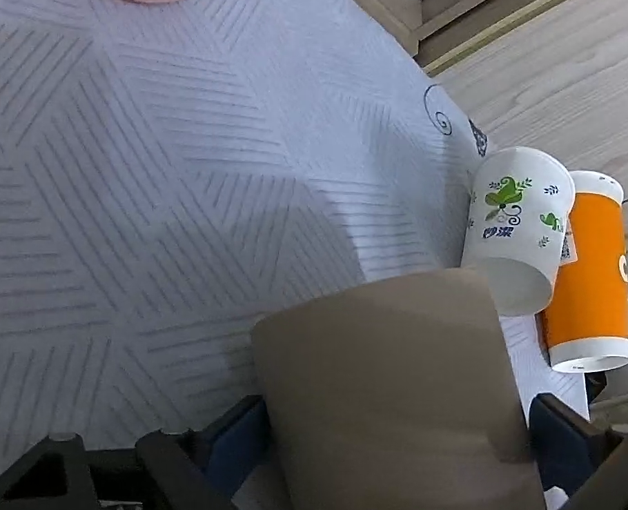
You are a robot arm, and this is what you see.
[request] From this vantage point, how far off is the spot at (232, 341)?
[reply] 165 mm
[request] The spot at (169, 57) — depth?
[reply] 185 mm
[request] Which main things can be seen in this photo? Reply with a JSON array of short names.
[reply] ["white cup with green leaf print", "orange cup", "plain brownish-grey cup-like object", "patterned cloth", "gripper jaws"]
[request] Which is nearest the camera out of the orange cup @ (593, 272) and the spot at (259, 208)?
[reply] the spot at (259, 208)
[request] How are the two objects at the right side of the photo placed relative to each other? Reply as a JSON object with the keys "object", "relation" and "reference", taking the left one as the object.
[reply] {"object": "white cup with green leaf print", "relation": "next to", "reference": "orange cup"}
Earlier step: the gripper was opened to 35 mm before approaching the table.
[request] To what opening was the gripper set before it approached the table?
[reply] 35 mm
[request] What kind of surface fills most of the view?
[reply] A pale cloth with a line pattern
